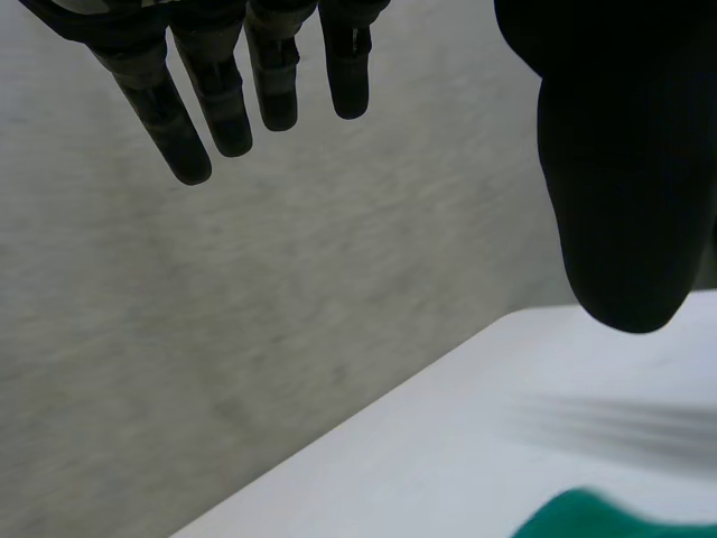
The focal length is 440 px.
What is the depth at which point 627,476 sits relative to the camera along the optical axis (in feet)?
1.178

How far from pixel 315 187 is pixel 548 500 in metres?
0.550

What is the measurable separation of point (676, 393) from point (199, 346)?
22.30 inches

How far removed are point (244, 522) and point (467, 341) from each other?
20.62 inches

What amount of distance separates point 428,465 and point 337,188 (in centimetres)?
46.7

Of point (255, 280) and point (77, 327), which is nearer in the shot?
point (77, 327)

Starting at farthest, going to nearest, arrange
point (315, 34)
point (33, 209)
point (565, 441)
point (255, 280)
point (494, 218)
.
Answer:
point (494, 218)
point (315, 34)
point (255, 280)
point (33, 209)
point (565, 441)

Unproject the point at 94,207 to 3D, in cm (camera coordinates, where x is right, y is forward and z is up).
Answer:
(-33.9, 55.9, 8.3)

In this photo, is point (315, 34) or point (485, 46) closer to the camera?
point (315, 34)

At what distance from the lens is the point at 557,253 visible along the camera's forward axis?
107.9 centimetres

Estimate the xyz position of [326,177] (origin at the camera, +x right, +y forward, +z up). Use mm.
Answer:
(-56, 752, 162)

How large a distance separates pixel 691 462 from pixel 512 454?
149 mm

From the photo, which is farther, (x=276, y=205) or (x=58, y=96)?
(x=276, y=205)

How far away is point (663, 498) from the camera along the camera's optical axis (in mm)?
328

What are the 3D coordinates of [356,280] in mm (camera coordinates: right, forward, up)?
(-5, 756, -14)

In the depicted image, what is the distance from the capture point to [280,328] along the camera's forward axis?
0.672m

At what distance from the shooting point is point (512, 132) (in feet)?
3.425

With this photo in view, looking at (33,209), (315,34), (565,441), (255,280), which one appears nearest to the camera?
(565,441)

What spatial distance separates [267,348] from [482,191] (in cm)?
58.3

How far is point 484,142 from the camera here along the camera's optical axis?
984 mm

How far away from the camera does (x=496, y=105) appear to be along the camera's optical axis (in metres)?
1.026

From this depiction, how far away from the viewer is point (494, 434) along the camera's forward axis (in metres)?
0.494

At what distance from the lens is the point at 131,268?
1.880 ft
